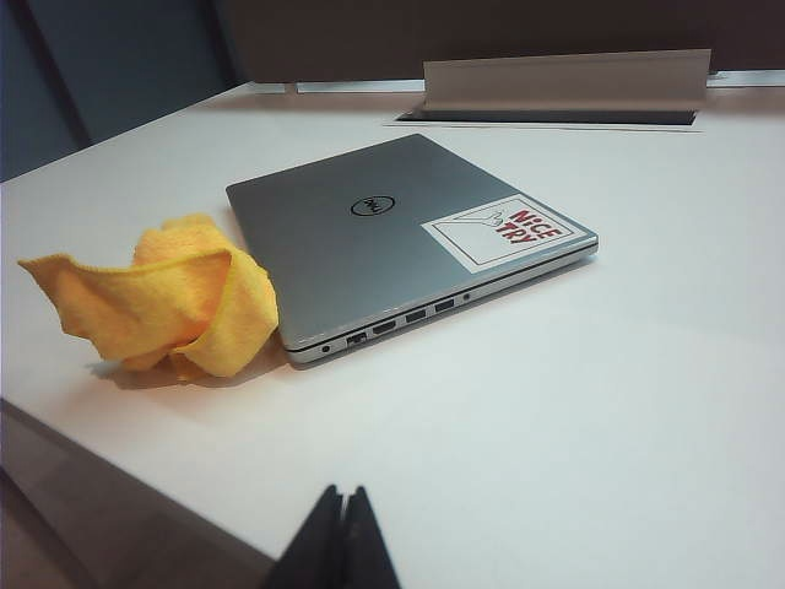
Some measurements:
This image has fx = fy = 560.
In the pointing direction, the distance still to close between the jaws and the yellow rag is 21.7 cm.
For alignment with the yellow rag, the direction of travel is left.
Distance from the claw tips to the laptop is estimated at 34.9 cm.
